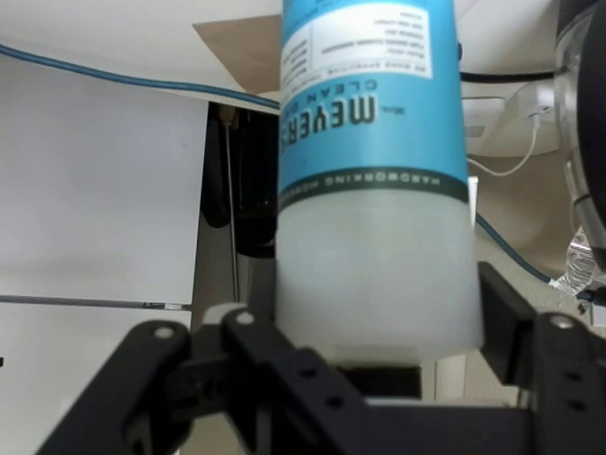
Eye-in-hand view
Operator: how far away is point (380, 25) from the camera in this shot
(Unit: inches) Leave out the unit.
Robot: 5.9
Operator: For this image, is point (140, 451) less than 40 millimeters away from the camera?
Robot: No
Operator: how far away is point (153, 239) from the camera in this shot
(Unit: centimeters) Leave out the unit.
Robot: 115.8
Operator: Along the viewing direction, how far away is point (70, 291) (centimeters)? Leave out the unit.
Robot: 108.0
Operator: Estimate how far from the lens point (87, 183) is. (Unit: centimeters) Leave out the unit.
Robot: 110.8
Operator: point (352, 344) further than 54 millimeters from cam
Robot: Yes
